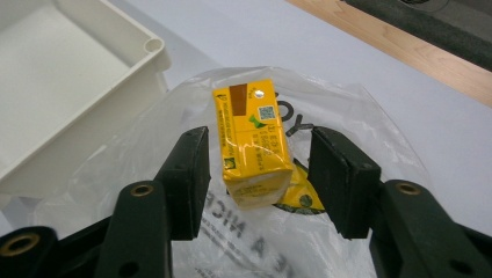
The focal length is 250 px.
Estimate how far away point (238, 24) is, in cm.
34.0
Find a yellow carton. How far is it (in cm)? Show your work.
Pixel: (257, 165)
Edge pixels: (222, 150), (285, 138)
Apparent size = √((285 - 222)² + (150 - 138)²) = 64 px
True size ≈ 3.7 cm
Distance = focal length × true size / apparent size = 250 × 3.7 / 64 = 14.5 cm
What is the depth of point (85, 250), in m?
0.063
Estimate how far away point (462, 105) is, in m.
0.266
